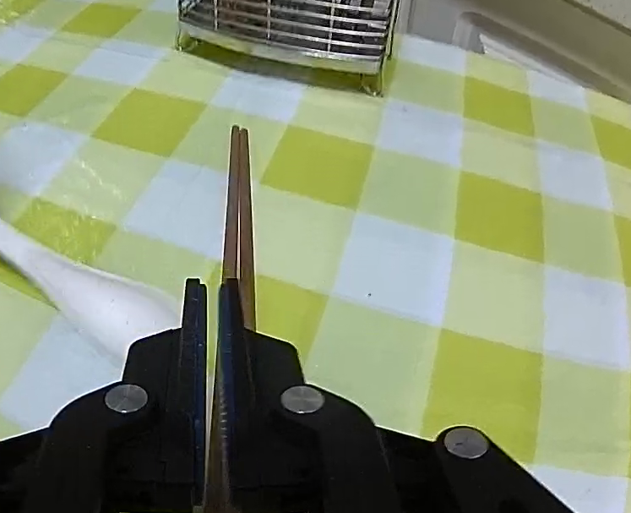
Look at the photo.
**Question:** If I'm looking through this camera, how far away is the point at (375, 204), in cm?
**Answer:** approx. 28.8 centimetres

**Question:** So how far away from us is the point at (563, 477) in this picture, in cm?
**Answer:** approx. 20.2 centimetres

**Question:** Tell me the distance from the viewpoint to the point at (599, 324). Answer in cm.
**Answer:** approx. 25.3 centimetres

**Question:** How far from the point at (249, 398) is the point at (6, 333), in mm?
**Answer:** approx. 179 millimetres

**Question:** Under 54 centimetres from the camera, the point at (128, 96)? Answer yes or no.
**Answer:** yes

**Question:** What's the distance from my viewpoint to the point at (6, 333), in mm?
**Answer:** approx. 209 millimetres

